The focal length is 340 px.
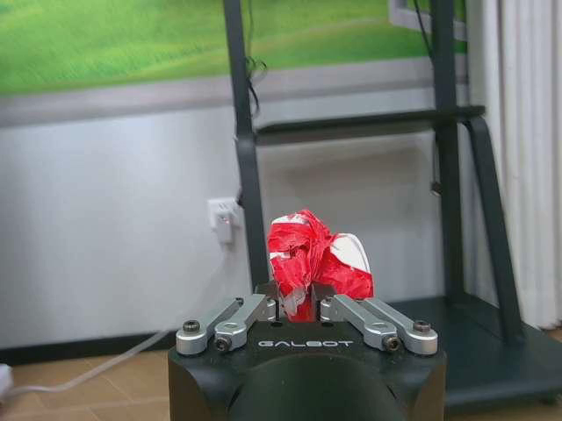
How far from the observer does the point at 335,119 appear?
671 millimetres

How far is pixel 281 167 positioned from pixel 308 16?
0.410m

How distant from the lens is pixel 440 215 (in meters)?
0.919

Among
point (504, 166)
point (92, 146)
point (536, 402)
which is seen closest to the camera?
point (536, 402)

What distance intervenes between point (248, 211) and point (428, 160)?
23.11 inches

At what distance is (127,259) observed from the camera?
0.970 m

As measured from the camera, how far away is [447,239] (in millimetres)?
902

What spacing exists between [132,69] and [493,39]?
90.8 centimetres

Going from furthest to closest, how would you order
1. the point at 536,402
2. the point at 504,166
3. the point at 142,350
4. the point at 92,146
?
the point at 142,350
the point at 92,146
the point at 504,166
the point at 536,402

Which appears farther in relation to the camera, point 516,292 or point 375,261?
point 375,261

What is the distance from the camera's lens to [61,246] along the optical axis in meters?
0.956

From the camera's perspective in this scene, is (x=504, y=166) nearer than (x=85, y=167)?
Yes

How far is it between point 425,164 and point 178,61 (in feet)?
2.421

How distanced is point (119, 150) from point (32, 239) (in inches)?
13.87

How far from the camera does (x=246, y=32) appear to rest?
0.916m

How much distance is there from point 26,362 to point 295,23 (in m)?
1.225

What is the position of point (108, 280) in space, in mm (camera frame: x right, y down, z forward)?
(-481, 186, 974)

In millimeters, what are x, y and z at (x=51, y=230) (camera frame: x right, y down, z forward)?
(-628, 43, 949)

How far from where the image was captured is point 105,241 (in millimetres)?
961

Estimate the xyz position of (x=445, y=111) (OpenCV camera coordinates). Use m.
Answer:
(0.339, -0.209, 0.693)

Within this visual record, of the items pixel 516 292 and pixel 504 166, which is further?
pixel 504 166

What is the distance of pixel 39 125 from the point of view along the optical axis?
0.915 metres

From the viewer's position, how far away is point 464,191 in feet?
3.040
